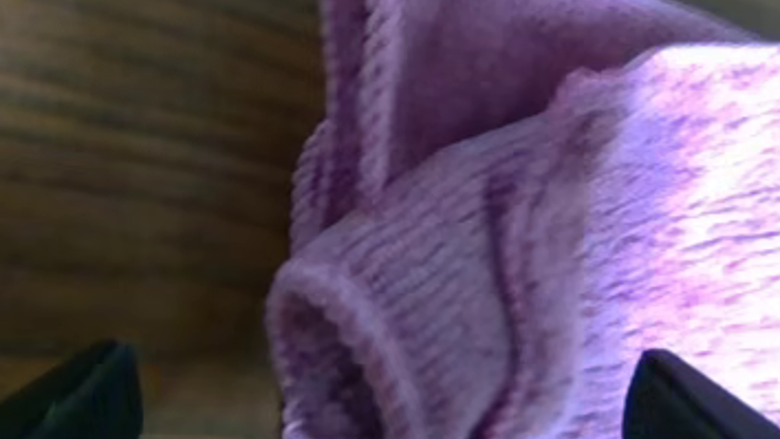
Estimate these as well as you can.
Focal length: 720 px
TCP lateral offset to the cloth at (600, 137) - 3.1 centimetres to the right.
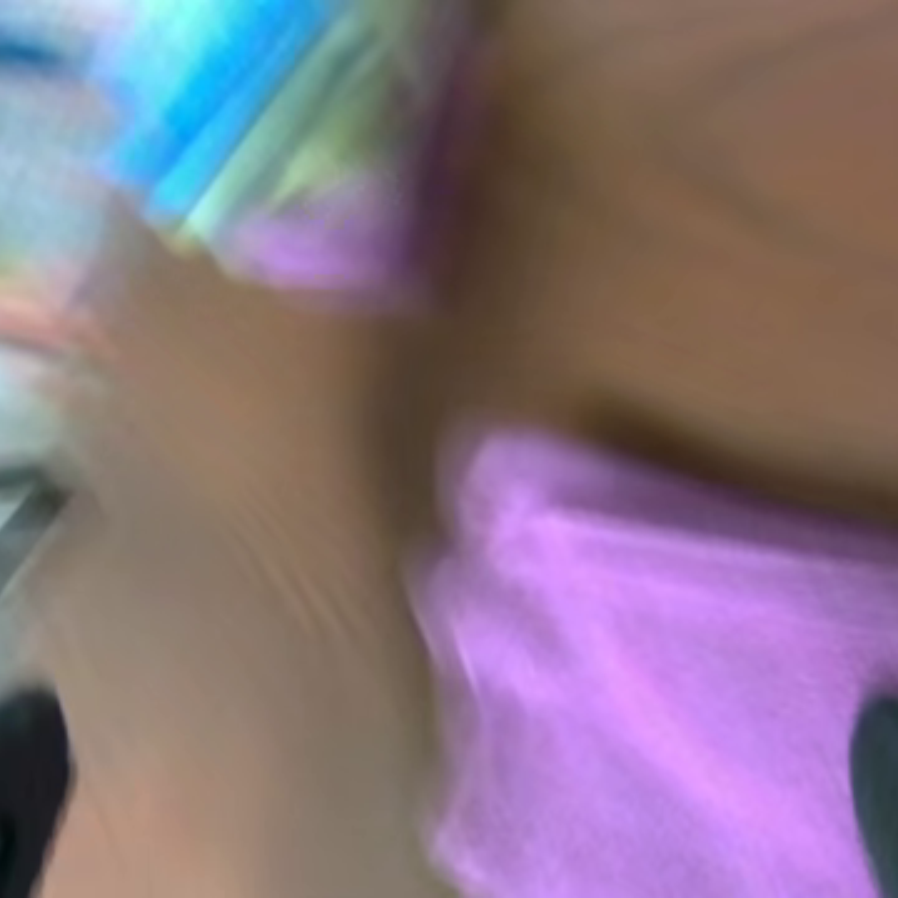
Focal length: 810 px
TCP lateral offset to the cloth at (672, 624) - 5.9 centimetres to the right.
